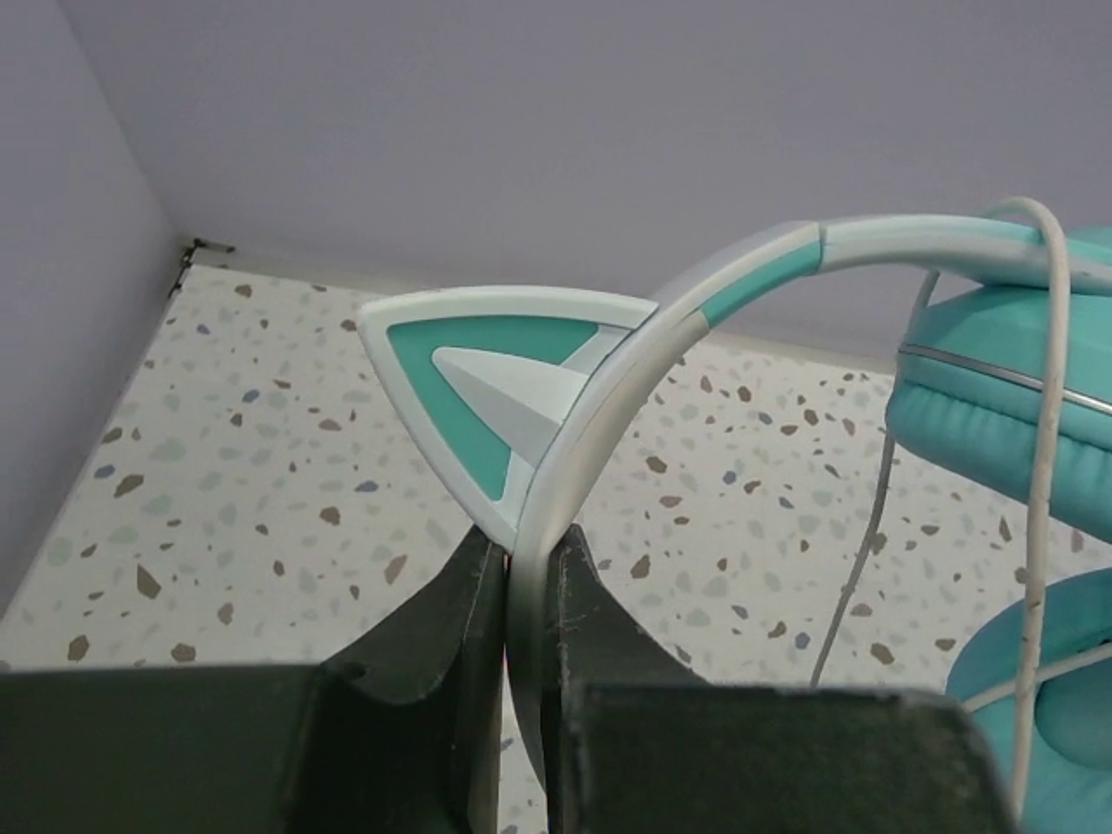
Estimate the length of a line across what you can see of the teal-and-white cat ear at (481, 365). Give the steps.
Physical span: about 3.7 cm
Edges: (376, 302), (565, 416)
Span in pixels = sqrt((565 - 376)^2 + (416 - 302)^2) = 221 px
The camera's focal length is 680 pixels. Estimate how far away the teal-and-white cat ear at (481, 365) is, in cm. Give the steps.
Distance = focal length * physical span / span in pixels = 680 * 3.7 / 221 = 11.4 cm
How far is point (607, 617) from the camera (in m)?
0.091
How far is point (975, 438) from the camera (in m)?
0.124
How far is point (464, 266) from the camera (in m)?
0.701
